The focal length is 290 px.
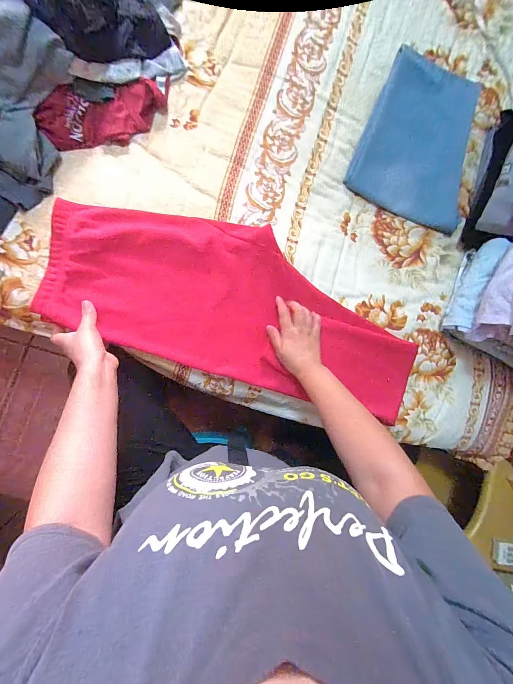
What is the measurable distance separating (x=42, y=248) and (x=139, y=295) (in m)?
0.168

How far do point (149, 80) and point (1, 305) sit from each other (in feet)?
1.534

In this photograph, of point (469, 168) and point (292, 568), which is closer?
point (292, 568)

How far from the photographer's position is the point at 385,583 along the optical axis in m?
0.213

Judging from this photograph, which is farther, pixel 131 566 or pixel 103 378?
pixel 103 378

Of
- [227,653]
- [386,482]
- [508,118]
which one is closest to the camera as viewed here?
[227,653]

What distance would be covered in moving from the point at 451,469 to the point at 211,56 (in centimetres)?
106.2

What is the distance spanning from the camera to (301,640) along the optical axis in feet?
0.596

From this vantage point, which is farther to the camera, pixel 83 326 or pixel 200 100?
pixel 200 100

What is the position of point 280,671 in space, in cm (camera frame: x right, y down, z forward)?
(1.4, 19.1, 16.8)

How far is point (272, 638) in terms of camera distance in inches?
7.16

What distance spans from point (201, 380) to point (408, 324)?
0.437 meters

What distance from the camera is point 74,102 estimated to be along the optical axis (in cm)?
47.3

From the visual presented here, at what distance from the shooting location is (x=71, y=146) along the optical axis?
1.593 feet

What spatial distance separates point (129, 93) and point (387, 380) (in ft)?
2.307

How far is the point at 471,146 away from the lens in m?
0.664

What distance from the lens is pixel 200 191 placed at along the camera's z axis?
53.5 cm

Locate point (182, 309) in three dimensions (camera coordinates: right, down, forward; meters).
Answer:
(-0.132, -0.057, 0.516)

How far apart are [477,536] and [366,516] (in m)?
0.614

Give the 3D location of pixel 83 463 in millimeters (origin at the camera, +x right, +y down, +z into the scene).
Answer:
(-213, 149, 357)

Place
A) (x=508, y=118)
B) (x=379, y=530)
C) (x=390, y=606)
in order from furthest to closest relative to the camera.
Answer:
1. (x=508, y=118)
2. (x=379, y=530)
3. (x=390, y=606)

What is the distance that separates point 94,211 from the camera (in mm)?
459

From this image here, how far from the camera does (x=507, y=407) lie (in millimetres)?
640
